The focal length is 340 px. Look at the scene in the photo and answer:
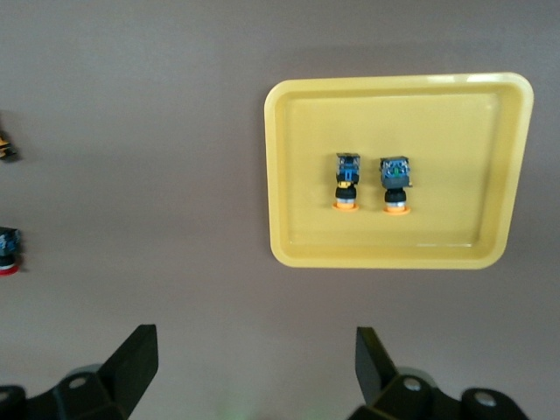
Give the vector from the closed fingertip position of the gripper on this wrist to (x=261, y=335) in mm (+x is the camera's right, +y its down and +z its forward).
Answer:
(-26, 157, 424)

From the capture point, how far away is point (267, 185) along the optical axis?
50.3 centimetres

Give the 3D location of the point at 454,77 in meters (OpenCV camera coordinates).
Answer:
(0.211, -0.164, 0.411)

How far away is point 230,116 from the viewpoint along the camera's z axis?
47.6 cm

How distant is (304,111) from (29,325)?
640 millimetres

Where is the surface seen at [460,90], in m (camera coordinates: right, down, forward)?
(0.228, -0.155, 0.429)

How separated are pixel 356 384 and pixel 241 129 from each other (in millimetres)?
483

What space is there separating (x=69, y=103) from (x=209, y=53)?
0.736ft

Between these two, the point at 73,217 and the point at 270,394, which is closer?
the point at 73,217

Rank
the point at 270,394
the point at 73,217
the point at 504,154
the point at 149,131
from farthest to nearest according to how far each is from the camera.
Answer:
the point at 270,394
the point at 73,217
the point at 149,131
the point at 504,154

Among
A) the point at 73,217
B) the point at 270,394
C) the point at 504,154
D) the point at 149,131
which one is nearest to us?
the point at 504,154

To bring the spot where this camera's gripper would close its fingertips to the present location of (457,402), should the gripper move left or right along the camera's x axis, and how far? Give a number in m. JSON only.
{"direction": "right", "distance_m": 0.064}

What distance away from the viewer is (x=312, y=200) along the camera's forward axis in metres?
0.503

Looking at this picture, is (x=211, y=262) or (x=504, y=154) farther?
(x=211, y=262)

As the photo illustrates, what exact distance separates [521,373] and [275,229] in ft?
1.582

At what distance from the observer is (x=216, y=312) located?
58.3 cm

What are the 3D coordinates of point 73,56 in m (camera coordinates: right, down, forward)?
(-0.294, -0.218, 0.471)

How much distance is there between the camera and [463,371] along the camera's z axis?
1.874 ft

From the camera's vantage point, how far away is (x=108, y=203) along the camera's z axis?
1.760 ft

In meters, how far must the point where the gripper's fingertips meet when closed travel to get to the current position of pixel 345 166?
0.323

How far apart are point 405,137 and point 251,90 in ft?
0.723

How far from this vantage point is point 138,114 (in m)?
0.487

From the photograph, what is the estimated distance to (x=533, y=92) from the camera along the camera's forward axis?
0.429 meters

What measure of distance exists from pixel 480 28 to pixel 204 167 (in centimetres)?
40.4

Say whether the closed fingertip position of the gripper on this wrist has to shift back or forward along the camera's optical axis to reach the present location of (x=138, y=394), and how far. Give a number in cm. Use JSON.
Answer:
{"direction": "back", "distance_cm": 3.2}

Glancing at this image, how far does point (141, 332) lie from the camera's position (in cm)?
13.9
